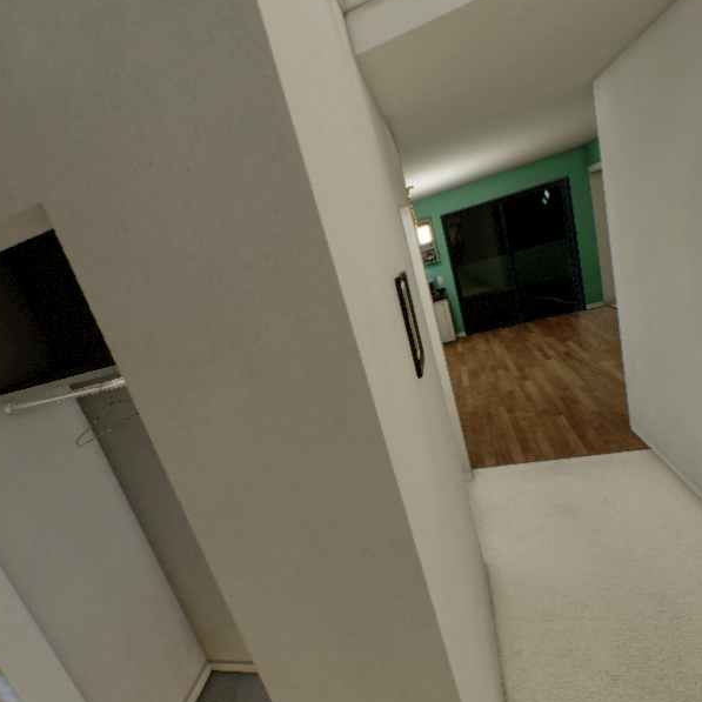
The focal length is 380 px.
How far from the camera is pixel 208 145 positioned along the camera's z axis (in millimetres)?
518

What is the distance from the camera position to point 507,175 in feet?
20.0

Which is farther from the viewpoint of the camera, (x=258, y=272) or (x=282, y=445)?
(x=282, y=445)

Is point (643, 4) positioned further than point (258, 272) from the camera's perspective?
Yes

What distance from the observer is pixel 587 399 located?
3.64 metres

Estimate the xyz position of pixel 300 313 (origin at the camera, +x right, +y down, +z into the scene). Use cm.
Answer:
(-8, -6, 56)

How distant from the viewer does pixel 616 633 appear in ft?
5.46

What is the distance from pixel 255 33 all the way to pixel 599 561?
8.56 feet

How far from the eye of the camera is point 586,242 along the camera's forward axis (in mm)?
6135

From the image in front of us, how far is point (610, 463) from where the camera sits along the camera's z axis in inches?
106

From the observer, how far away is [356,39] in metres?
1.26

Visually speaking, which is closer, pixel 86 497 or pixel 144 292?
pixel 144 292

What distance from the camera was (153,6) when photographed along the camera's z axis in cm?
48

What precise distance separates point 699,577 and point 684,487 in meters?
0.71

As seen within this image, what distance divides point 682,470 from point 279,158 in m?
3.02

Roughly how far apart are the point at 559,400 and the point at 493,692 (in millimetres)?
3045

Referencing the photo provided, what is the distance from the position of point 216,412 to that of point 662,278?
252 cm

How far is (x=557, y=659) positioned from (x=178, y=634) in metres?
1.81

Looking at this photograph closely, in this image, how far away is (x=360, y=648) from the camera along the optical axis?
736mm

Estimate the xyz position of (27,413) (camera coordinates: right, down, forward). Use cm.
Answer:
(-127, 25, 146)

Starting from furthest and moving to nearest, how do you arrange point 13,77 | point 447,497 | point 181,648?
point 181,648
point 447,497
point 13,77

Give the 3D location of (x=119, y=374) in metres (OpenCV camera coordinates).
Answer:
(-0.97, 0.10, 1.56)

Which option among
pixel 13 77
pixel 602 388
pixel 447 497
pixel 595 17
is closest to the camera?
pixel 13 77
